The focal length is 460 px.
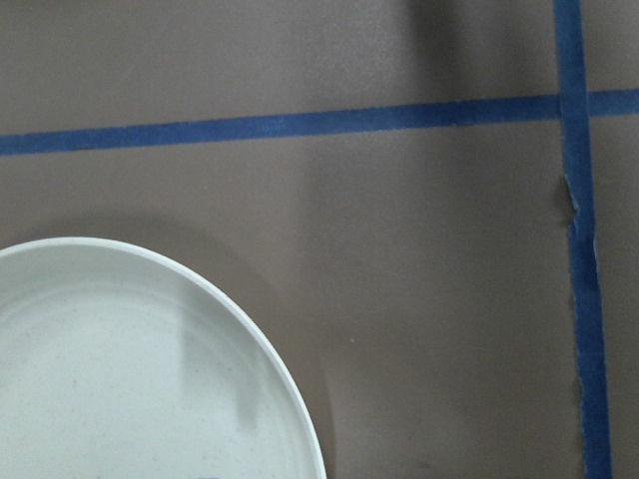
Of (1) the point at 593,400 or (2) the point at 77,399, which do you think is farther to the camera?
(2) the point at 77,399

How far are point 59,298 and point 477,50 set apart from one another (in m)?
0.202

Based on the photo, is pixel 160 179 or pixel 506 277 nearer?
pixel 506 277

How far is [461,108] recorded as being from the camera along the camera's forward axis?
18.6 cm

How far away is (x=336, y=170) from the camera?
0.192 m

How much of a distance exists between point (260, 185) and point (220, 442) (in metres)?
0.107

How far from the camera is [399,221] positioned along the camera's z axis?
187 mm

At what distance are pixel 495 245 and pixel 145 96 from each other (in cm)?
16.4

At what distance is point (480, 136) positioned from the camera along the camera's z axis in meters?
0.184

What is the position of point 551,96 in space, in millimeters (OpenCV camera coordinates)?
(91, -56, 181)

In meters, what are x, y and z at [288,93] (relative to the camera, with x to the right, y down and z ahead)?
(-0.014, -0.062, 0.198)

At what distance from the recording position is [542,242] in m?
0.178

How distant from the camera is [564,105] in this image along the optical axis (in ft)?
0.592

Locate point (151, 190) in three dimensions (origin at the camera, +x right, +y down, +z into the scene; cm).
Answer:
(-7.5, -2.1, 20.4)

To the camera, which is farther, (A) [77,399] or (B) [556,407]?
(A) [77,399]

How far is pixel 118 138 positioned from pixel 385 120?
120 millimetres

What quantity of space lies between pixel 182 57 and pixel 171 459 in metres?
0.174

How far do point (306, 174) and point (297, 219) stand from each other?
0.063ft

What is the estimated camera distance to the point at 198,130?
0.203 meters

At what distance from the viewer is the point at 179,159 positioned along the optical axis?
203mm

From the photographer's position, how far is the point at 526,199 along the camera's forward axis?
0.591 ft
